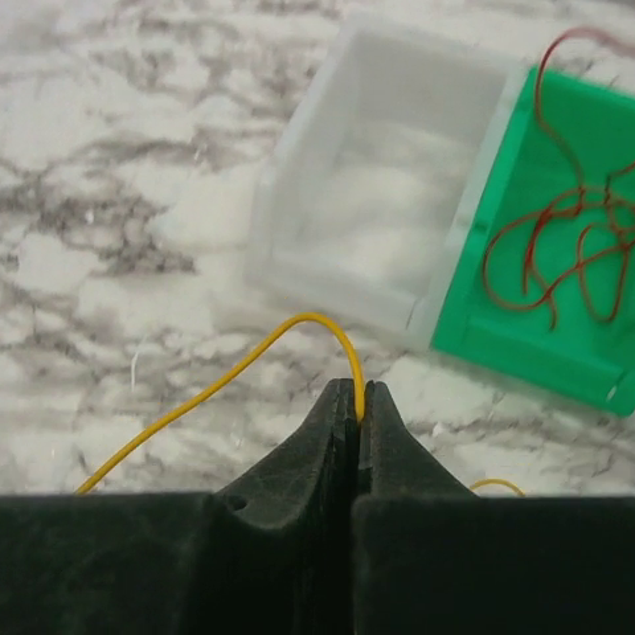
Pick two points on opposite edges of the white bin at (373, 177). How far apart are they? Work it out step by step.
Physical size ≈ 11.8 cm
Opposite edges: (281, 138), (475, 208)
Apparent size = √((475 − 281)² + (208 − 138)²) = 206 px
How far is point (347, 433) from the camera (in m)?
0.106
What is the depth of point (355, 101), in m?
0.409
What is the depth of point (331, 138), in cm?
38.6
